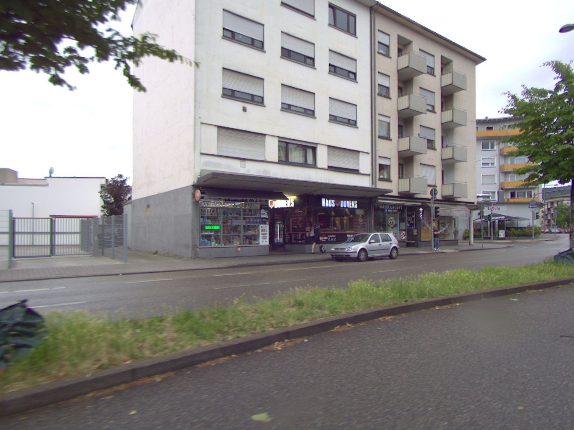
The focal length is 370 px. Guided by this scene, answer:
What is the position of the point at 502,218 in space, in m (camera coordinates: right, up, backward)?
(27.87, -0.45, -49.73)

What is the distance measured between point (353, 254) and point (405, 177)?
1082 cm

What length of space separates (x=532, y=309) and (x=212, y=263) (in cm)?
1192

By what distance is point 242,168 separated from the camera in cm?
1933

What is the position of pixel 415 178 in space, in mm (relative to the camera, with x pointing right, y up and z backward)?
(9175, 2505, -27112)

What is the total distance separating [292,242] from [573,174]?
13.9 m

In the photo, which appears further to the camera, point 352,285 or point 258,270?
point 258,270

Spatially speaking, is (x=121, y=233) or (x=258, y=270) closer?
(x=258, y=270)

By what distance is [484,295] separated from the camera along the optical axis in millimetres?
7875

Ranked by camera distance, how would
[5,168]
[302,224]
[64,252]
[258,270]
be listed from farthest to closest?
[5,168] > [302,224] > [64,252] > [258,270]

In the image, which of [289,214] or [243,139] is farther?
[289,214]

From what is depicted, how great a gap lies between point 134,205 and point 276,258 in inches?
515

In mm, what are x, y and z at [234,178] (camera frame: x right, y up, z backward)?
(-2528, 1706, -17760)

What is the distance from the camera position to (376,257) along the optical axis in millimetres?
18393

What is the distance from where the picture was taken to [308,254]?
779 inches

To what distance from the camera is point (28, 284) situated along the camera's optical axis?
982 cm

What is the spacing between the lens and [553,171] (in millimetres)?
12545

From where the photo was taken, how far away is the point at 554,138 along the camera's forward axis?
12.5 meters

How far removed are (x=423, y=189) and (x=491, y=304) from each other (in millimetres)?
21786

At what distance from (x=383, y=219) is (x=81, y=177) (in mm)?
46330

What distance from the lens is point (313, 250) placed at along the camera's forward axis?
71.8ft

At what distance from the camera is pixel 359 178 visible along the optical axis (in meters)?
25.0

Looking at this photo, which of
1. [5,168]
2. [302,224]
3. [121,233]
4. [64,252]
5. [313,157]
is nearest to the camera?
[121,233]
